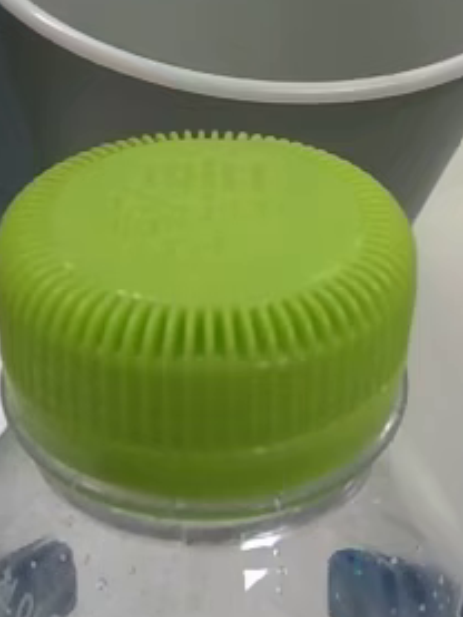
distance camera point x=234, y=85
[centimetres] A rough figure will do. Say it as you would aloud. twenty-three centimetres
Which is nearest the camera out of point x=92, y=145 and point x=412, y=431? point x=92, y=145
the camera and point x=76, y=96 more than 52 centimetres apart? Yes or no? no
